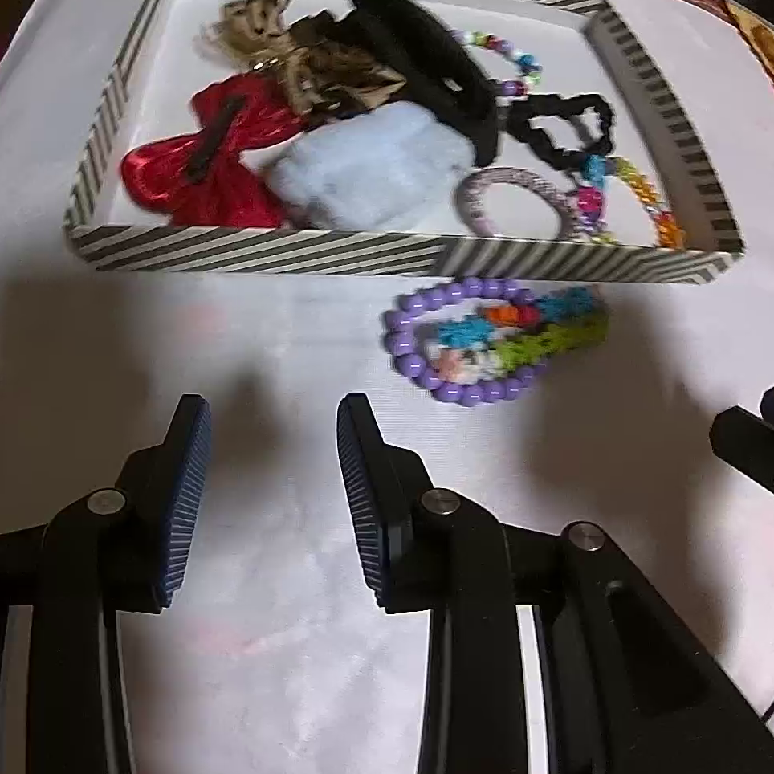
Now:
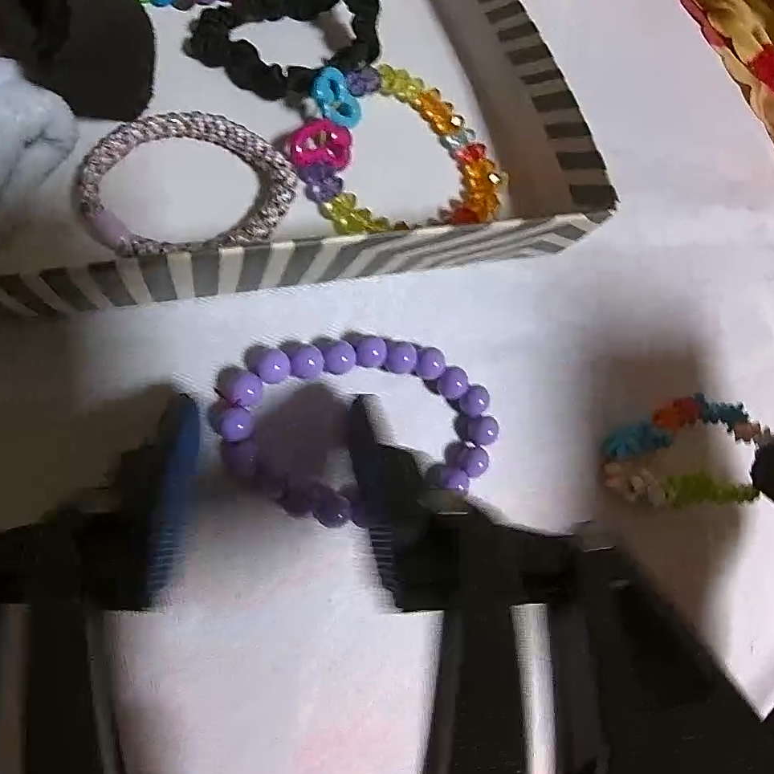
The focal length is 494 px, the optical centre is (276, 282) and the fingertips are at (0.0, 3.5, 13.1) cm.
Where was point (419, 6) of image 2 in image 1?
[623, 113]
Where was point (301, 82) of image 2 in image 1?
[575, 161]
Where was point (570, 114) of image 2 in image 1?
[718, 197]
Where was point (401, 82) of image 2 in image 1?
[625, 169]
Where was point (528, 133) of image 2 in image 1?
[694, 207]
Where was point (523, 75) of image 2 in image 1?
[691, 170]
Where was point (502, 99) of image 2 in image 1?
[678, 185]
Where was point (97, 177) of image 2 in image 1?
[479, 197]
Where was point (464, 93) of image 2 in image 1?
[655, 177]
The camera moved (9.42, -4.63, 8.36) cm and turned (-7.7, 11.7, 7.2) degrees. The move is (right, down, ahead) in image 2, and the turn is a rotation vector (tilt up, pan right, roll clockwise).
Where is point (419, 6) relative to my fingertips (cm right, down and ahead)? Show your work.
In image 1: (623, 113)
Lens distortion: too large to triangulate
Estimated depth ≈ 19.2 cm
Right of the camera ≈ 6.5 cm
Down from the camera ≈ -12.5 cm
Offset = (right, down, depth) - fingertips = (6.5, -12.5, 19.2) - (0.0, 3.5, 13.1) = (6.5, -16.0, 6.1) cm
If I closed now, would that point be between the fingertips? no
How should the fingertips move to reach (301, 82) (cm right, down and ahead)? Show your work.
In image 1: (575, 161)
Lens distortion: too large to triangulate
Estimated depth ≈ 15.5 cm
Right of the camera ≈ 0.8 cm
Down from the camera ≈ -6.7 cm
Offset = (right, down, depth) - fingertips = (0.8, -6.7, 15.5) - (0.0, 3.5, 13.1) = (0.8, -10.2, 2.4) cm
If I closed now, would that point be between the fingertips? no
